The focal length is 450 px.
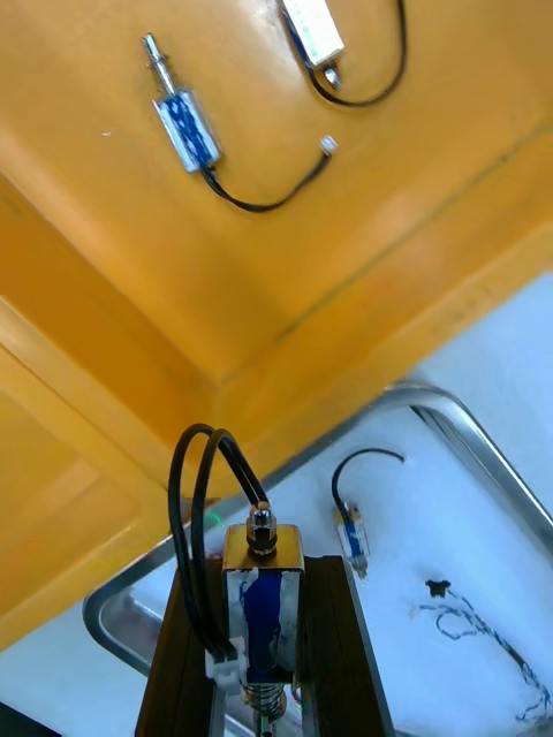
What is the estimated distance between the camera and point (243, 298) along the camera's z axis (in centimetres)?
22.0

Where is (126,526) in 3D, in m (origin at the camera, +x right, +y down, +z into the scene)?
(-0.060, 0.072, 0.193)

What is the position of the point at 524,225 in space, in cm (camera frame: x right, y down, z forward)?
(8.8, -4.5, 15.2)

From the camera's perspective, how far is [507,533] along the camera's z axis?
0.279m

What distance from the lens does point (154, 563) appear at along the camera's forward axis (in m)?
0.261

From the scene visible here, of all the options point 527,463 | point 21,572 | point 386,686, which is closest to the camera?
point 21,572

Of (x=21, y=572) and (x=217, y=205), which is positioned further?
(x=21, y=572)

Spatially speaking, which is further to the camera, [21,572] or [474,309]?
[21,572]

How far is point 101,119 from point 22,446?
6.88 inches

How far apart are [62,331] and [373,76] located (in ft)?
0.527

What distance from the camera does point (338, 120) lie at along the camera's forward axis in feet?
0.625

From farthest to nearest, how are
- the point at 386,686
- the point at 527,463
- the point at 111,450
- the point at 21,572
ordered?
the point at 386,686 > the point at 527,463 > the point at 21,572 > the point at 111,450

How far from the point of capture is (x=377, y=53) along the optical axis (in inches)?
7.13

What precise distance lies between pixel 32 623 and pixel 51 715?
8.70 inches

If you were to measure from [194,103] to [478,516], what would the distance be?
271 mm

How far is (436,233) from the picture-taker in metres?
0.197

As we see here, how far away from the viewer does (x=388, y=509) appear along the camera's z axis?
0.888 ft

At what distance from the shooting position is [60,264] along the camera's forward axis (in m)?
0.196

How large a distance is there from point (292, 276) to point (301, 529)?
0.508 feet

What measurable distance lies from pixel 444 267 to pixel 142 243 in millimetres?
132

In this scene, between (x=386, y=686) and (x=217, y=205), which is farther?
(x=386, y=686)

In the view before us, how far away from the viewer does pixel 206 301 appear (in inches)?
8.67

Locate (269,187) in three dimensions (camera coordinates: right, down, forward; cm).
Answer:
(0.2, -7.6, 20.1)
